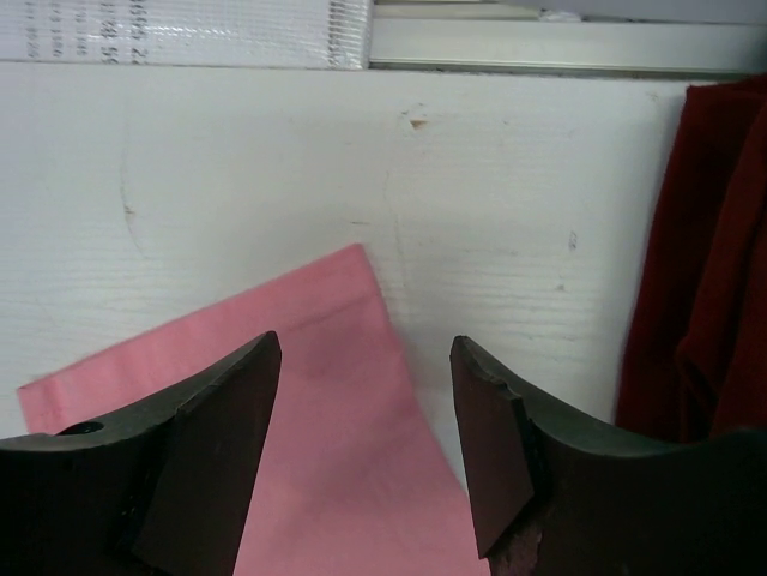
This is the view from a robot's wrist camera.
Someone who gets it right says the white strip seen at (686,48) is on which side of the gripper in the camera view, left or right? Right.
If the photo were rotated a quarter turn counterclockwise, would the white strip end up nearer the top or bottom? Top.
